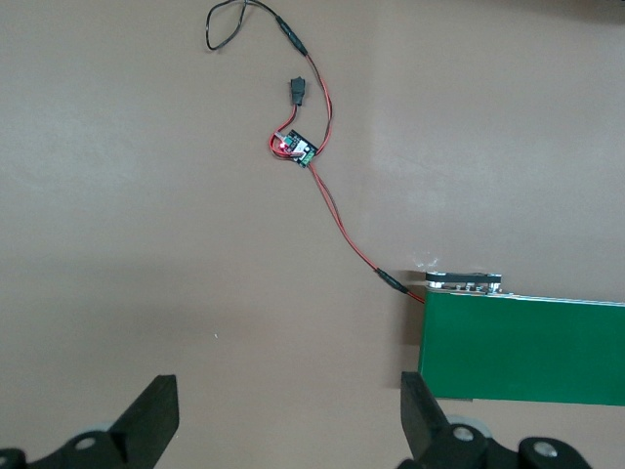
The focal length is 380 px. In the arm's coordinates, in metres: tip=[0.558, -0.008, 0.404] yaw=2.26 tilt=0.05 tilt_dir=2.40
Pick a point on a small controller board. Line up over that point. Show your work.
Small controller board: at (296, 149)
Where the gripper would land: (296, 257)
Gap right in the picture ≈ 0.004 m
Gap up in the picture ≈ 0.162 m
Picture right, in the arm's axes = (cos(yaw), sin(yaw)) = (cos(2.26), sin(2.26)) = (-0.636, 0.772)
Picture up, in the arm's axes = (-sin(yaw), cos(yaw)) = (-0.772, -0.636)
Move = gap right · picture right + gap up · picture up = 0.004 · (-0.636, 0.772) + 0.162 · (-0.772, -0.636) = (-0.128, -0.100) m
Target = tip + move = (0.558, -0.008) + (-0.128, -0.100) = (0.430, -0.108) m
Distance to move = √((-0.128)² + (-0.100)²) = 0.162 m
Lined up to begin with (within 0.02 m)? 0.162 ≥ 0.02, so no
